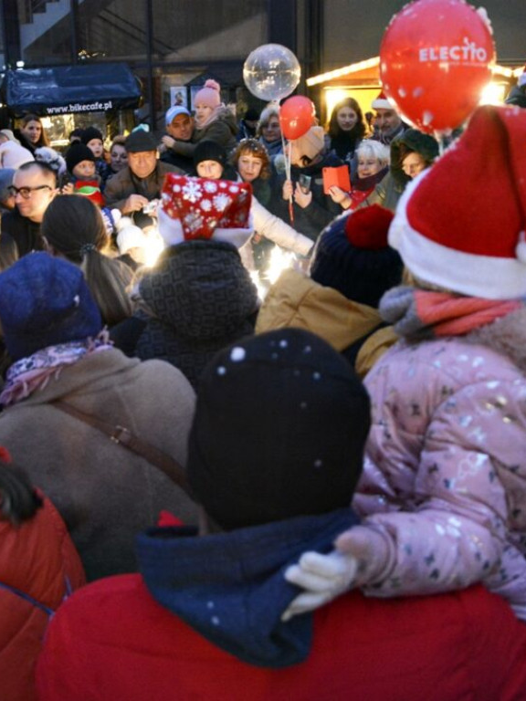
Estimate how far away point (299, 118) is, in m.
6.145
